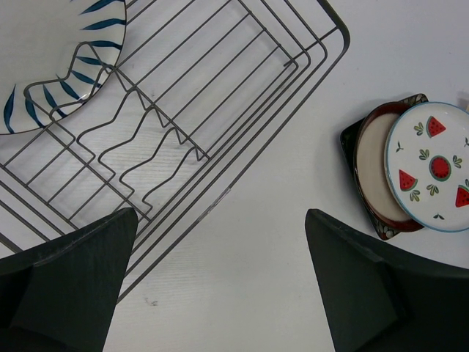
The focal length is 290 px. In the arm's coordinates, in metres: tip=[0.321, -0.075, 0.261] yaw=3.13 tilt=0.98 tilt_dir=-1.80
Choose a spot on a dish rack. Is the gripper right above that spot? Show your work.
Dish rack: pixel (210, 77)
Spot straight below the gripper: (173, 204)
Offset right in the image ≈ 0.047 m
Offset up in the image ≈ 0.176 m
Image right, in the arm's axes = (cos(yaw), sin(yaw)) = (cos(3.13), sin(3.13)) = (-1.000, 0.012)
Image up, in the arm's axes = (-sin(yaw), cos(yaw)) = (-0.012, -1.000)
Move = offset right · image right + offset up · image up = 0.047 · (-1.000, 0.012) + 0.176 · (-0.012, -1.000) = (-0.049, -0.175) m
New position = tip + move = (0.321, -0.075) + (-0.049, -0.175) = (0.272, -0.250) m
Length of the move = √((-0.049)² + (-0.175)²) = 0.182 m
Lined up (within 0.02 m)? 0.182 ≥ 0.02, so no
